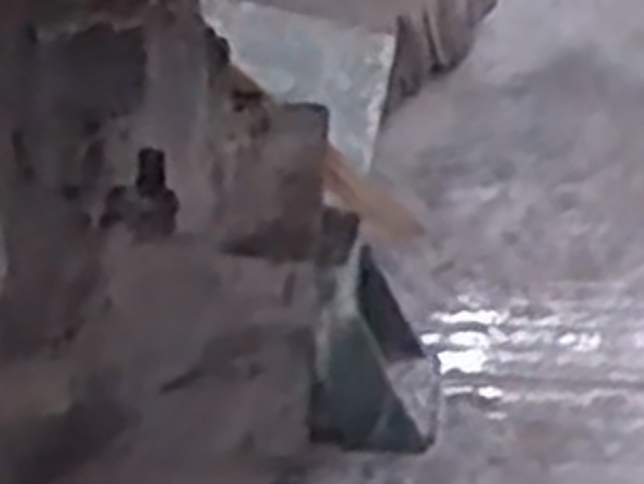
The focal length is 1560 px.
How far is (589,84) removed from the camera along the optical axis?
6.063ft

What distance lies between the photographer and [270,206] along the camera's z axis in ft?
4.167

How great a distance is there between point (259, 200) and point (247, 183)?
0.023 m

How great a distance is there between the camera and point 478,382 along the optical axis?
163.1 centimetres

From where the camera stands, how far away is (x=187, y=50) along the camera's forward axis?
1.156 meters

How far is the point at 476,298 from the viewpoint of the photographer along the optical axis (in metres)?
1.723

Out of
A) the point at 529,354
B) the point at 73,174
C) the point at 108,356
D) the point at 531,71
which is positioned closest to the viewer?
the point at 73,174

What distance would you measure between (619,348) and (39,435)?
0.637 metres

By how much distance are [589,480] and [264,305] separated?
1.380 feet

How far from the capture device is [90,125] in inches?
47.05

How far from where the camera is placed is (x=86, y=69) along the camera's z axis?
116.2 centimetres

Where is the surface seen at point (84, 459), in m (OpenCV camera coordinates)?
(-0.220, 0.200, 1.474)

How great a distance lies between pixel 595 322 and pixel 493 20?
1.532 feet

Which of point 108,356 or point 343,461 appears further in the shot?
point 343,461

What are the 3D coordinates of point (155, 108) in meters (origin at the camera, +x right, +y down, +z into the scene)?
(-0.127, -0.102, 1.194)

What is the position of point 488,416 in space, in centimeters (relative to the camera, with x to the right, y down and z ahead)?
(16.9, 17.6, 159.6)

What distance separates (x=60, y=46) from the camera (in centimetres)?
114.1

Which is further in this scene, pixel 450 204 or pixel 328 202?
pixel 450 204

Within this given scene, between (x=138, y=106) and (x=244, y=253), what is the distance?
0.183 m

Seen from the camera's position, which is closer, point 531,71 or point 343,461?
point 343,461

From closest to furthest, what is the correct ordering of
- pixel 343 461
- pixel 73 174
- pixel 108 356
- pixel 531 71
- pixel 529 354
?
pixel 73 174, pixel 108 356, pixel 343 461, pixel 529 354, pixel 531 71

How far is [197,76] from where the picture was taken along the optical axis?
46.31 inches

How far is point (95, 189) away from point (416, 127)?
701 millimetres
